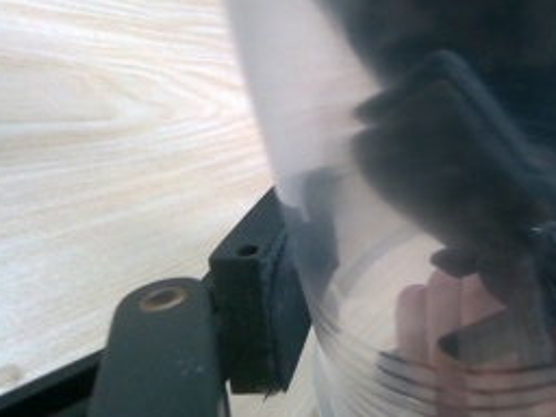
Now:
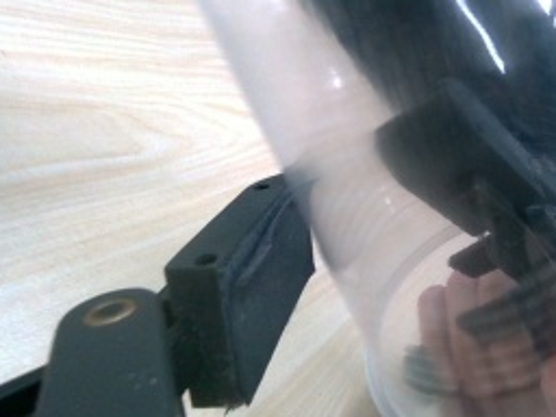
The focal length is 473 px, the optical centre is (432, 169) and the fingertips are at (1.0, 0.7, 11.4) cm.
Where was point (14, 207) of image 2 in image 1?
out of view
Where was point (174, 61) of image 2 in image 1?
[155, 24]
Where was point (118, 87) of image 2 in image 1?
[91, 47]
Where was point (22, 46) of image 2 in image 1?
out of view
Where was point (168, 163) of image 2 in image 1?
[143, 132]
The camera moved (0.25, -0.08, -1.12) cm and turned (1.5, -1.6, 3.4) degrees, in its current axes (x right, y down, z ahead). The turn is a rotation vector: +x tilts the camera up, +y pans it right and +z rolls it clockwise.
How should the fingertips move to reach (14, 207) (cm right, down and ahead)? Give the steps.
Match in image 1: out of view, so can't triangulate
Depth ≈ 16.3 cm
Right of the camera ≈ -14.6 cm
Down from the camera ≈ 1.3 cm
Offset = (right, down, depth) − fingertips = (-14.6, 1.3, 16.3) − (1.0, 0.7, 11.4) = (-15.6, 0.6, 4.9) cm
If I closed now, would that point be between the fingertips? no
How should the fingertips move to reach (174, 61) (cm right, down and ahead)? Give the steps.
Match in image 1: (155, 24)
Lens distortion: small
With the camera's turn undone = (155, 24) rotated by (-1.5, 1.6, -3.4) degrees = (167, 55)
Disparity in x = 167 − 174 = -7 px, too small to triangulate
Depth ≈ 28.5 cm
Right of the camera ≈ -15.7 cm
Down from the camera ≈ -6.6 cm
Offset = (right, down, depth) − fingertips = (-15.7, -6.6, 28.5) − (1.0, 0.7, 11.4) = (-16.7, -7.3, 17.1) cm
If I closed now, would that point be between the fingertips? no
